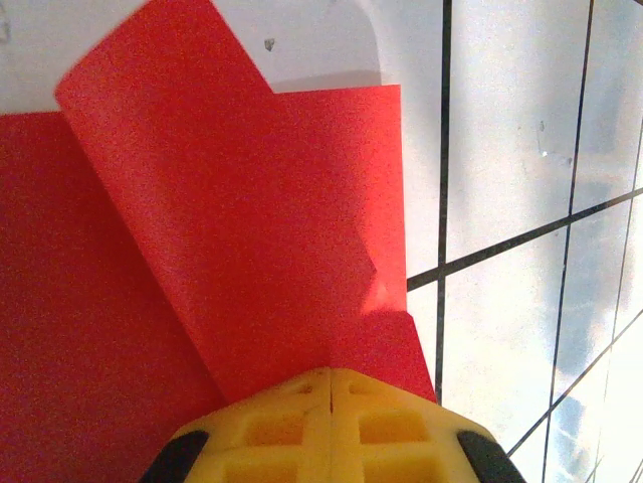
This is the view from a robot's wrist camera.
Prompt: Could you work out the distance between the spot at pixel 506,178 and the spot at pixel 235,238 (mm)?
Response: 106

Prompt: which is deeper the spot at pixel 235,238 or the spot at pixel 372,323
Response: spot at pixel 372,323

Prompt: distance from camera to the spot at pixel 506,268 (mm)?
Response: 147

